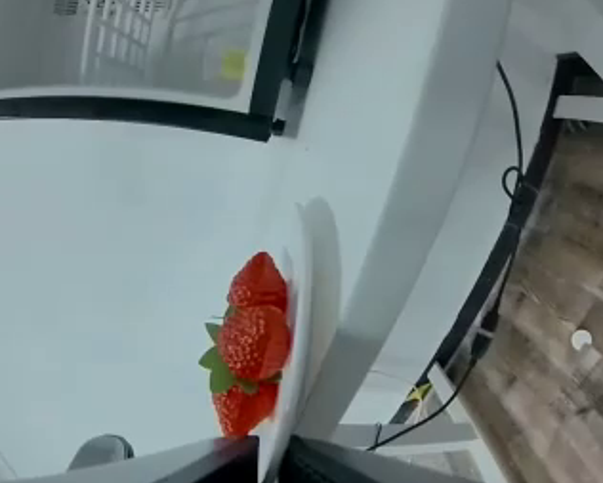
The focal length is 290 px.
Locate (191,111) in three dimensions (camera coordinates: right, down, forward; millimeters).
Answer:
(-92, -115, 236)

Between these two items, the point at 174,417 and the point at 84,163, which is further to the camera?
the point at 174,417

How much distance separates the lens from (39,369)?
747 millimetres

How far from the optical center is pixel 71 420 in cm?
86.1

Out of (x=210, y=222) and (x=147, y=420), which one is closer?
(x=210, y=222)

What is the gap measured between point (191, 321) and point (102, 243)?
1.057 ft

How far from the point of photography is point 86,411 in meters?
0.844

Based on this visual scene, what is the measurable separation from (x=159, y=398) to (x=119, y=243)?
1.944ft

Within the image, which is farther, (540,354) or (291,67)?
(540,354)

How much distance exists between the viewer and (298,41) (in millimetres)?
247

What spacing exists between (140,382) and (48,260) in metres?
0.502

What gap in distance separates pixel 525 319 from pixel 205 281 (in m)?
0.872

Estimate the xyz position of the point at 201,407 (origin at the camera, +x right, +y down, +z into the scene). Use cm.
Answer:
(-36.2, 59.5, 88.7)

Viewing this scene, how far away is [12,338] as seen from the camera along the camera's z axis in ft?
2.266

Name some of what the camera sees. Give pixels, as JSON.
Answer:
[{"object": "strawberry plate", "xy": [300, 315]}]

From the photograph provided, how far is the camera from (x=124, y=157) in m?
0.577

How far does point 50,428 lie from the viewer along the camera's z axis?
0.874 metres

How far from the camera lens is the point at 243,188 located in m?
0.642
